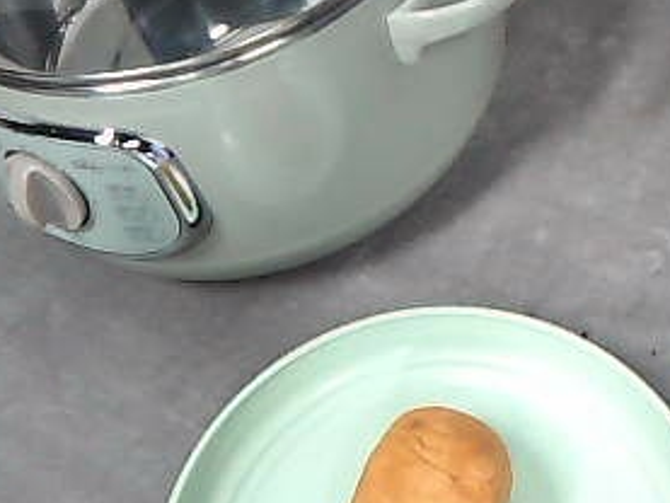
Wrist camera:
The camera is 0.383 m above the table.
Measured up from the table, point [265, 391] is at 0.025 m.
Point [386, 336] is 0.021 m above the table.
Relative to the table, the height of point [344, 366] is 0.018 m.
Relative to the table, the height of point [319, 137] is 0.091 m.
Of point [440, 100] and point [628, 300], point [440, 100] is higher.
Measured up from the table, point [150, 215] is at 0.079 m.
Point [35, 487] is 0.000 m above the table.
